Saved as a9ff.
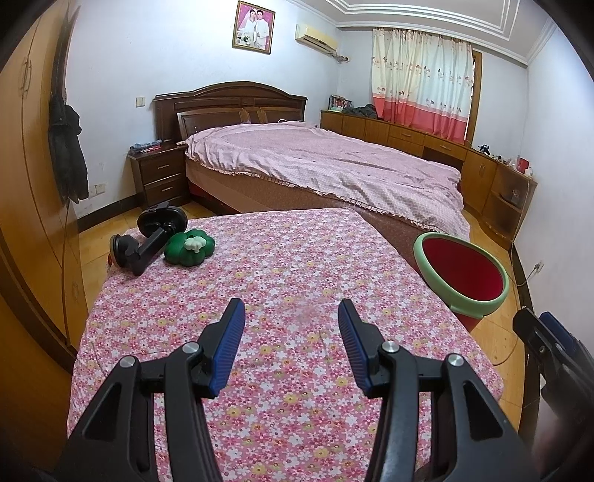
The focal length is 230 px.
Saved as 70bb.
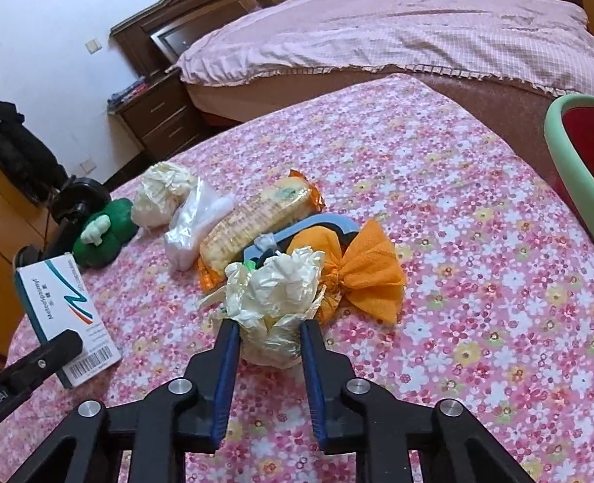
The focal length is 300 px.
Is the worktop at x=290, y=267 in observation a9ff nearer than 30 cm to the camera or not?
No

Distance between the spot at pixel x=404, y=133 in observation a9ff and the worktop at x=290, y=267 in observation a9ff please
The actual distance between the spot at pixel x=404, y=133 in observation a9ff and the worktop at x=290, y=267 in observation a9ff is close to 308.6 cm.

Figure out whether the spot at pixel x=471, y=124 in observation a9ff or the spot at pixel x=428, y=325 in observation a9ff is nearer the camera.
Measured from the camera, the closer of the spot at pixel x=428, y=325 in observation a9ff and the spot at pixel x=471, y=124 in observation a9ff is the spot at pixel x=428, y=325 in observation a9ff.

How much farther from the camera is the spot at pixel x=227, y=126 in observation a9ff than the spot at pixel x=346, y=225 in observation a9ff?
The extra depth of the spot at pixel x=227, y=126 in observation a9ff over the spot at pixel x=346, y=225 in observation a9ff is 146.0 cm.

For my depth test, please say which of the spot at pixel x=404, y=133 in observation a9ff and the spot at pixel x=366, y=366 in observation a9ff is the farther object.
Out of the spot at pixel x=404, y=133 in observation a9ff and the spot at pixel x=366, y=366 in observation a9ff, the one further from the camera is the spot at pixel x=404, y=133 in observation a9ff.

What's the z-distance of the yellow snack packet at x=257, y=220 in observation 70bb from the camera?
The camera sees the yellow snack packet at x=257, y=220 in observation 70bb at a depth of 19.7 cm.

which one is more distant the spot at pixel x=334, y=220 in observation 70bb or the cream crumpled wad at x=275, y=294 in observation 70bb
Of the spot at pixel x=334, y=220 in observation 70bb and the cream crumpled wad at x=275, y=294 in observation 70bb, the one sitting further away is the spot at pixel x=334, y=220 in observation 70bb.

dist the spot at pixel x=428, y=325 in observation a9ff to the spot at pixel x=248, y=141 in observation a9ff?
The actual distance between the spot at pixel x=428, y=325 in observation a9ff and the spot at pixel x=248, y=141 in observation a9ff is close to 173.0 cm.

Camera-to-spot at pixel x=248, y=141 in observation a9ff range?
The photo places the spot at pixel x=248, y=141 in observation a9ff at a depth of 163.0 cm.

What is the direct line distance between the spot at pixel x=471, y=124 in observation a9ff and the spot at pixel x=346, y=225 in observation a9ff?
From the spot at pixel x=471, y=124 in observation a9ff to the spot at pixel x=346, y=225 in observation a9ff it is 329.0 cm.

